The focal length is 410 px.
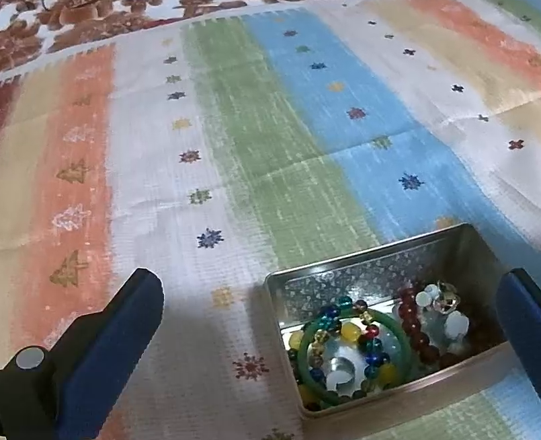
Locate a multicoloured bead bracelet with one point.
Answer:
(376,352)

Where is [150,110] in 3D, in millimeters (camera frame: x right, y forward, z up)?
(-150, 481, 129)

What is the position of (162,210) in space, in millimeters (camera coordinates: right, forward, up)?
(-99, 370, 7)

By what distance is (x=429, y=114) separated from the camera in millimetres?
429

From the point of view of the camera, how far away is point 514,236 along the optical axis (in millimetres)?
307

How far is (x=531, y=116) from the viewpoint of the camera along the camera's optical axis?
41.2cm

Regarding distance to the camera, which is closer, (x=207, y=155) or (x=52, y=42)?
(x=207, y=155)

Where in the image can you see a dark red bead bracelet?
(415,334)

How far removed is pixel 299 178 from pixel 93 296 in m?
0.21

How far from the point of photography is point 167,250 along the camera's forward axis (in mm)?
337

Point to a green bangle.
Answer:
(321,392)

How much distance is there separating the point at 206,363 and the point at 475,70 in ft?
1.61

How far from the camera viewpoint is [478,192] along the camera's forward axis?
34.7cm

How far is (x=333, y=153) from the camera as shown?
1.319 ft

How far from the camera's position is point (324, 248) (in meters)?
0.33

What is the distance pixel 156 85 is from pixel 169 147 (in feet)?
0.47

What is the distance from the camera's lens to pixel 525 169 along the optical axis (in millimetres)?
357

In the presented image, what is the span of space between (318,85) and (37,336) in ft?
1.35

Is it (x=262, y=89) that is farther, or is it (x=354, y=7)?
(x=354, y=7)

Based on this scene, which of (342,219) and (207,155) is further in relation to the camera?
(207,155)

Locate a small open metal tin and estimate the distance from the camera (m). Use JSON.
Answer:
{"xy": [361, 268], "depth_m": 0.254}
